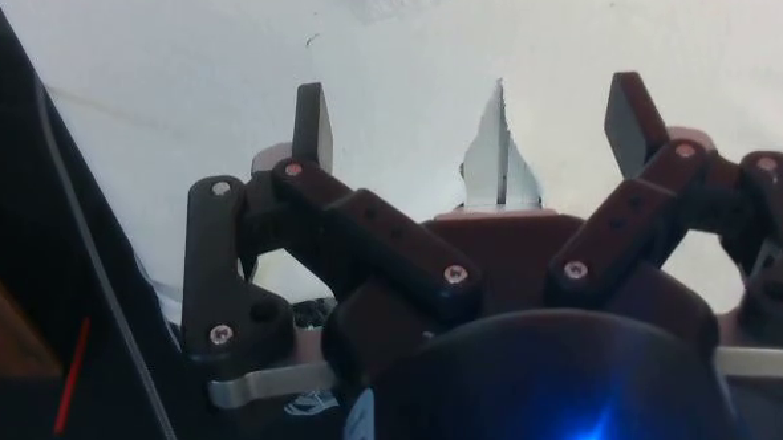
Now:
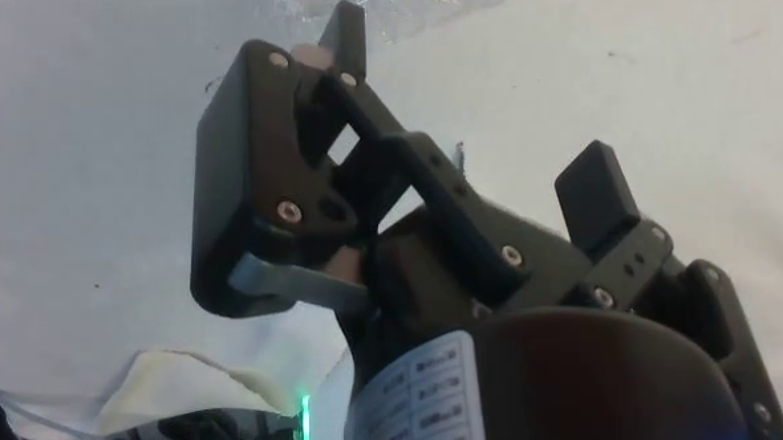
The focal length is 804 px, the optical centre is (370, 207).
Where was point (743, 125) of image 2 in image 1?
[729, 55]
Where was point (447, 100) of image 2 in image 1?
[487, 46]
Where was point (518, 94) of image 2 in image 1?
[542, 39]
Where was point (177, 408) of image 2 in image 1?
[291, 301]
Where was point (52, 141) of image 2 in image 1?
[197, 90]
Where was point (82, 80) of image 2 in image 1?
[218, 44]
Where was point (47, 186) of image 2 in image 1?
[193, 124]
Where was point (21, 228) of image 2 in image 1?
[175, 157]
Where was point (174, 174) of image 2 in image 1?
[284, 112]
